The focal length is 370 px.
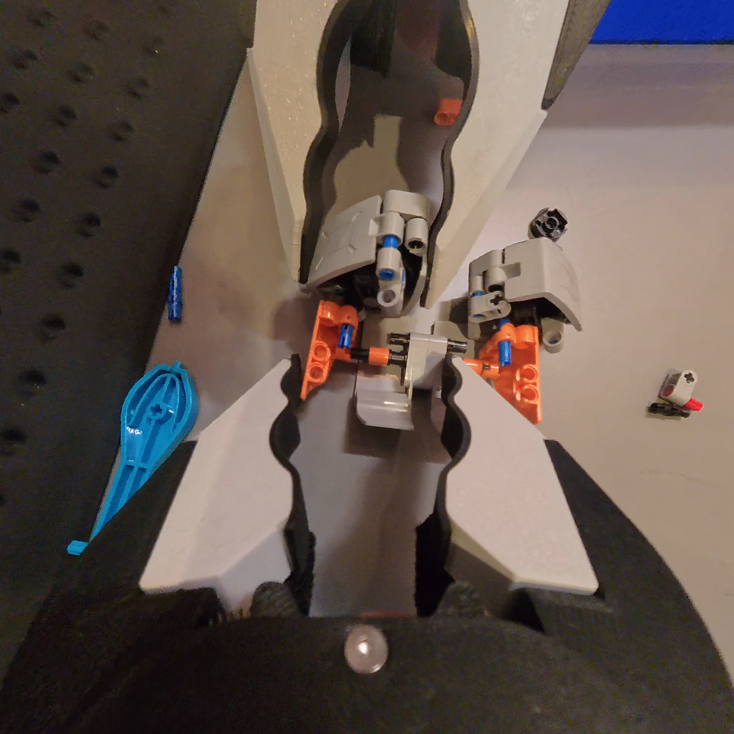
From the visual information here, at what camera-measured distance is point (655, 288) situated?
0.18m

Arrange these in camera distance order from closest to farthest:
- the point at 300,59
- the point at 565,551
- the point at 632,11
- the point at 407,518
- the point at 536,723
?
the point at 536,723
the point at 565,551
the point at 300,59
the point at 407,518
the point at 632,11

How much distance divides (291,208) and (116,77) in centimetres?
11.7

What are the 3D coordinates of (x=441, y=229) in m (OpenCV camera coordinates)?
(0.023, -0.042, 0.119)

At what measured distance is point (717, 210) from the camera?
19.3 centimetres

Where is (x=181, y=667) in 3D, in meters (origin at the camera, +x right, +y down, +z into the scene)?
(-0.024, 0.039, 0.045)

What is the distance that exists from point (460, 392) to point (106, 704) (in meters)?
0.10

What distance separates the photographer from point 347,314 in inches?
5.45

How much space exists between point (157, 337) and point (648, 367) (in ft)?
0.73

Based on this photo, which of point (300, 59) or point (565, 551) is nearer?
point (565, 551)

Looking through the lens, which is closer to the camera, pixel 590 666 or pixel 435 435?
pixel 590 666

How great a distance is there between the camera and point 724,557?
0.506 feet

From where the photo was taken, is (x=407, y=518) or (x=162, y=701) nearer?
(x=162, y=701)

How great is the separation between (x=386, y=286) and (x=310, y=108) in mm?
53

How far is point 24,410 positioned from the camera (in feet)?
0.44

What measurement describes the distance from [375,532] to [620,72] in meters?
0.27

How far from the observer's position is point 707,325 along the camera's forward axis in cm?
17.8

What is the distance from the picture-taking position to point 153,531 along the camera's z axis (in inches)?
2.64

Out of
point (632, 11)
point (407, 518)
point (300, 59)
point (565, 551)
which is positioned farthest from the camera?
point (632, 11)

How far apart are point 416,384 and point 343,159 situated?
0.12 meters

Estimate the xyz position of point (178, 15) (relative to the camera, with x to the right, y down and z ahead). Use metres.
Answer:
(-0.083, -0.154, 0.177)

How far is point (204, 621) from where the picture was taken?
0.06 metres

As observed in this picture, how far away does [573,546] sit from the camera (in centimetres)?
6.5
